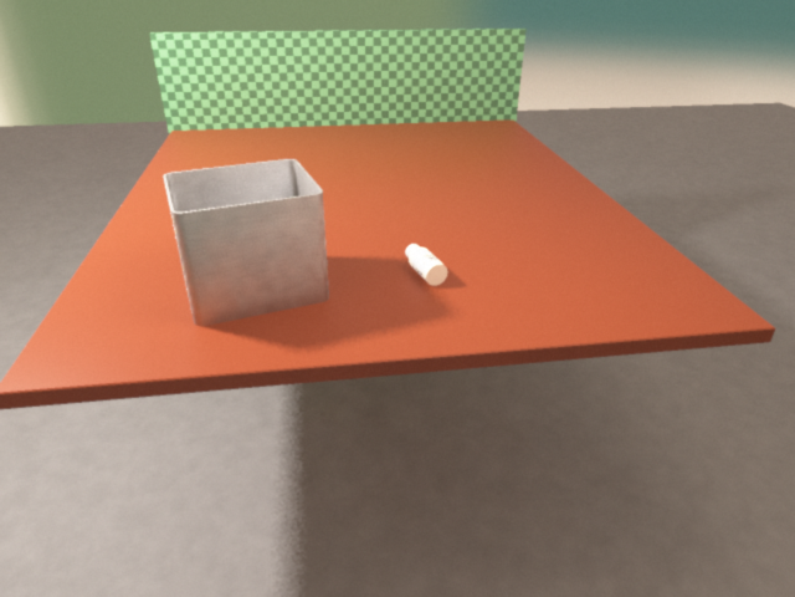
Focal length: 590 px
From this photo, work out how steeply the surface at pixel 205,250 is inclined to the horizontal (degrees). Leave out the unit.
90

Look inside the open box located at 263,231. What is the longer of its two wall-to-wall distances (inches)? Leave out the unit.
8.6

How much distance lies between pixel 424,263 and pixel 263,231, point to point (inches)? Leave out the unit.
11.7

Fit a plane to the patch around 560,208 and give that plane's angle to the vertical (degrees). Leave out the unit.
90

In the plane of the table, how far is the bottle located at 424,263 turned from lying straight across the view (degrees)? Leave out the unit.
66

